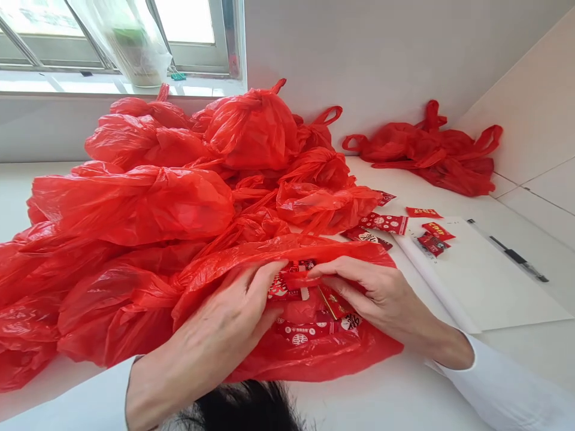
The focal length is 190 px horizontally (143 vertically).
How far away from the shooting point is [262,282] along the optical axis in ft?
0.548

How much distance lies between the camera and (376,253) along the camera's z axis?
23.8cm

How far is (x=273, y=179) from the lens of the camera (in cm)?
33.7

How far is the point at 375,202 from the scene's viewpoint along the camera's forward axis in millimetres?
331

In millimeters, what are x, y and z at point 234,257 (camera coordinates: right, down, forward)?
(-52, 55, 183)

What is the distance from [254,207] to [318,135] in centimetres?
24.3

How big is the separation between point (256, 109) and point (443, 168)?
45.1cm

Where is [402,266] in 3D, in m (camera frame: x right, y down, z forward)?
(0.173, 0.102, 0.303)

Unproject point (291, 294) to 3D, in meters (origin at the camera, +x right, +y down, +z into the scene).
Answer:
(0.004, 0.131, 0.237)

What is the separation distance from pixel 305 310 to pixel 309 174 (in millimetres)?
275

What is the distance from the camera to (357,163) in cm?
52.7

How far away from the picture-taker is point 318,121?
1.311 ft

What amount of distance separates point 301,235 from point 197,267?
0.143 m

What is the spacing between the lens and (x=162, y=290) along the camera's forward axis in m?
0.160

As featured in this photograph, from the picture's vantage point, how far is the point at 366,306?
180mm

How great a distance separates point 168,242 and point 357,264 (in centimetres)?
22.5

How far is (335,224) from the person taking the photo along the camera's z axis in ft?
1.040

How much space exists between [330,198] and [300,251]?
11.2 centimetres
